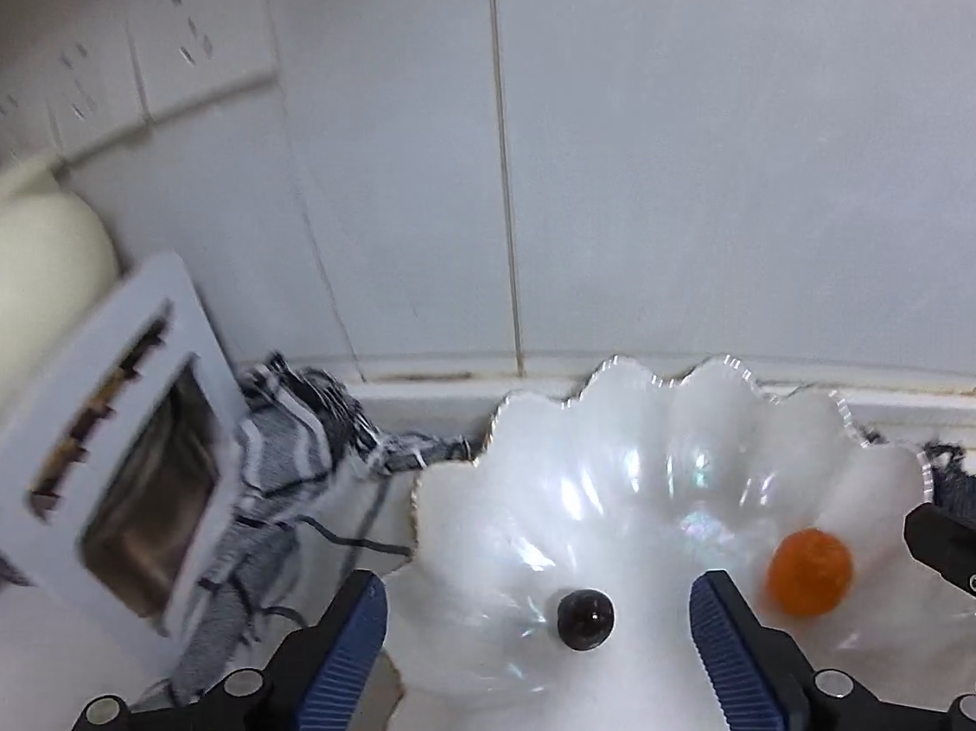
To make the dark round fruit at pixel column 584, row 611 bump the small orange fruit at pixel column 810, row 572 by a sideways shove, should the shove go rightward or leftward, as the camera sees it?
Rightward
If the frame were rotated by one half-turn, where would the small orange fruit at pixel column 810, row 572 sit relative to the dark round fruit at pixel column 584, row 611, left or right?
Left
